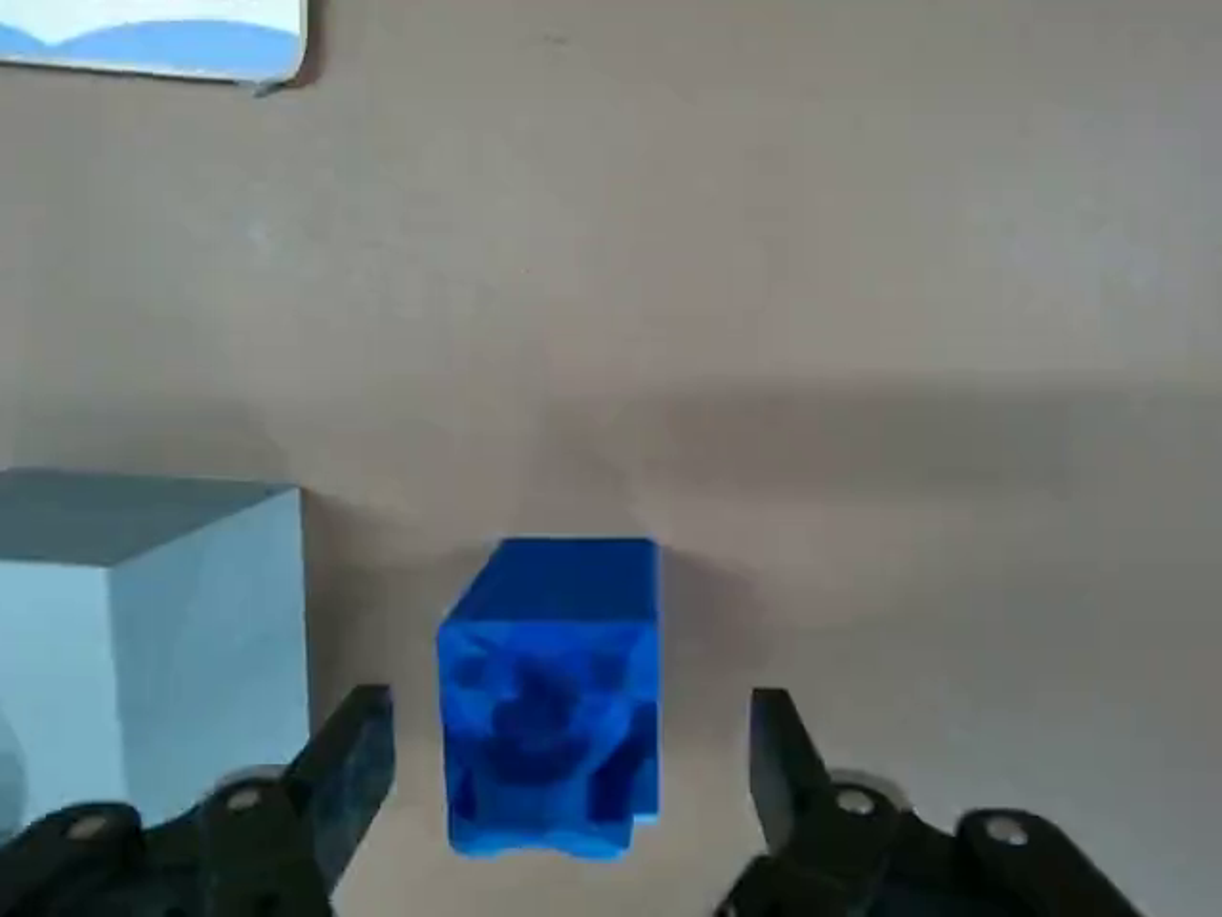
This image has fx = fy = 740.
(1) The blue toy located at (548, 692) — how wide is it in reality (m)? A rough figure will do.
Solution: 0.04
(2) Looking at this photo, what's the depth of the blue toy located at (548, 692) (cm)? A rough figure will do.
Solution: 14
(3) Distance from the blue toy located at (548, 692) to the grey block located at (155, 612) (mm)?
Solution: 85
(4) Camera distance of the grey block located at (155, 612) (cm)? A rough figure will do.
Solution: 15
